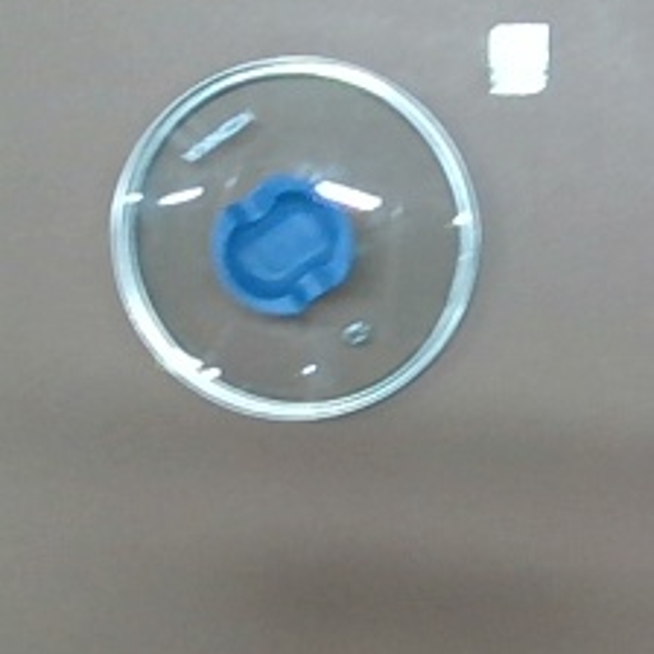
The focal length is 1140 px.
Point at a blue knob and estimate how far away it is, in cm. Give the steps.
Position in the image: (281, 240)
Edges: (226, 285), (339, 207)
Span in the image = sqrt((339 - 226)**2 + (285 - 207)**2) = 137 px
True span ~ 6.0 cm
Depth = focal length * true span / span in the image = 1140 * 6.0 / 137 = 49.9 cm
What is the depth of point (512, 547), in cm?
56.4
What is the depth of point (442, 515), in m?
0.562
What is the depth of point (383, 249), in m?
0.547
